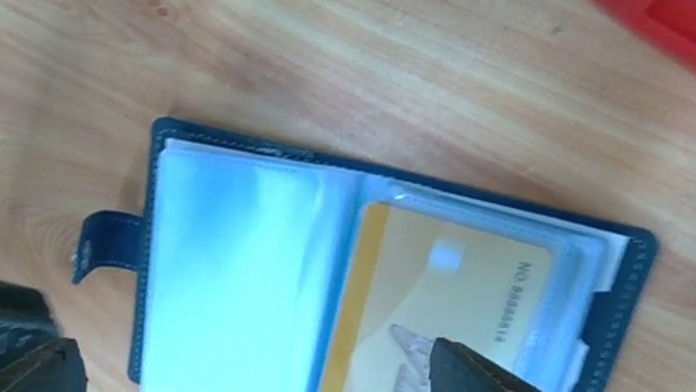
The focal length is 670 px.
| the gold card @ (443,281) sideways correction | 0.061 m right |
| the gold card forward offset from the fingertips along the gripper's axis | 0.043 m |
